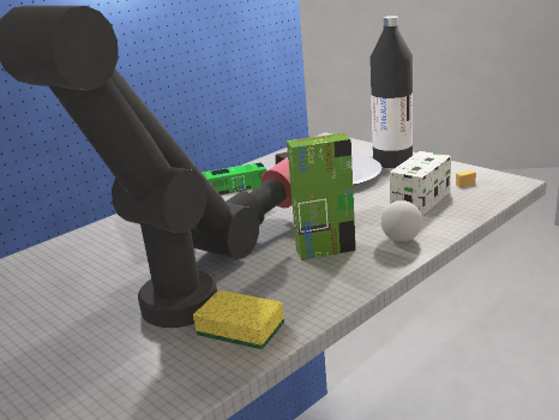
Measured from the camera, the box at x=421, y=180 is 112.6 cm away.
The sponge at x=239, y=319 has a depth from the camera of 84.1 cm.
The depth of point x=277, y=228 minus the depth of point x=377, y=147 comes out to -22.5 cm.
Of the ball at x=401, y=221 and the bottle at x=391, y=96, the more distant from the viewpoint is the bottle.
